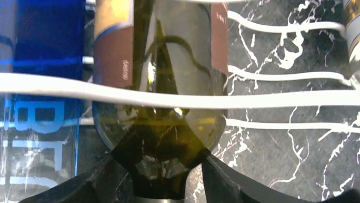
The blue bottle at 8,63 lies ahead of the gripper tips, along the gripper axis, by 4.5 cm.
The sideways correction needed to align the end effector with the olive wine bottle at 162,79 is 0.2 cm right.
